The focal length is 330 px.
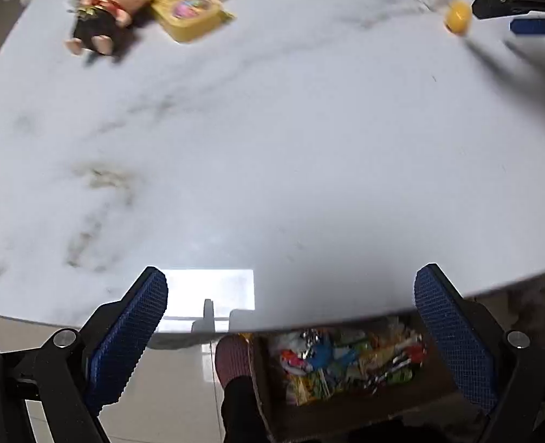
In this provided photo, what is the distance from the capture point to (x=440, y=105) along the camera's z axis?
8.07 inches

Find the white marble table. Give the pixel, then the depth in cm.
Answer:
(290,133), 19.5 cm

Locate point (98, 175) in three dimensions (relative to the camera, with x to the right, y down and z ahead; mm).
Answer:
(-108, -25, 185)

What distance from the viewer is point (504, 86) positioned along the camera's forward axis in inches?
8.47

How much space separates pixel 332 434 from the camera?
1.432 feet

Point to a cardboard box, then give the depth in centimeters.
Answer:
[344, 415], 51.8 centimeters

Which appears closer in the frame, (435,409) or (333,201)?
(333,201)

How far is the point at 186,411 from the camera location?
0.757m

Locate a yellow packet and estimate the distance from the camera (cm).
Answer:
(190, 10), 21.1 cm

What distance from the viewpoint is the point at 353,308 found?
162 mm

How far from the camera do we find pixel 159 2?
21.5 centimetres

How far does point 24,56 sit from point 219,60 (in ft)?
0.678

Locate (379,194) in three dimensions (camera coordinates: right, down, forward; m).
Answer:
(0.061, -0.015, 0.182)

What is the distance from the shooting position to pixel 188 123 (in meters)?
0.197

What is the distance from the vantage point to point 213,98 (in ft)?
0.666

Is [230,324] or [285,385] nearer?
[230,324]

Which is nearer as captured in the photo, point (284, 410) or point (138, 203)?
point (138, 203)

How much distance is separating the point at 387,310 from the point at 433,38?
0.745ft

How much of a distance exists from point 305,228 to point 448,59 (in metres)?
0.190

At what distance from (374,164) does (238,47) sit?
13.1 centimetres

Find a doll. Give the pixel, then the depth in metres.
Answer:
(106, 10), 0.183 metres
